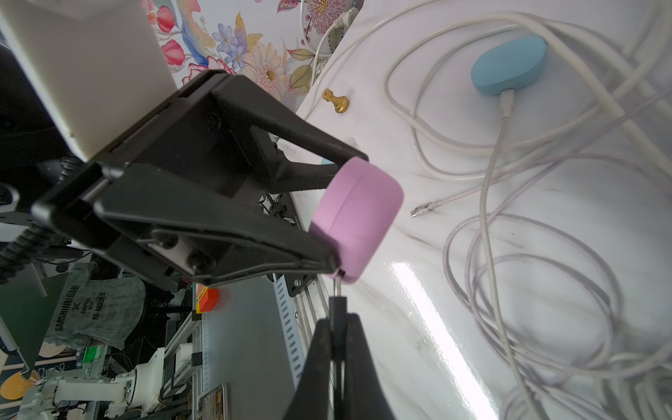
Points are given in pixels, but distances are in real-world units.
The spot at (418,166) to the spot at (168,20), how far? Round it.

about 51 centimeters

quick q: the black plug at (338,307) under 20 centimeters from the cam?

yep

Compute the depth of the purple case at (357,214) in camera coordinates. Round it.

about 8 centimeters

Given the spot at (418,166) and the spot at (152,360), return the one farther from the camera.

the spot at (152,360)

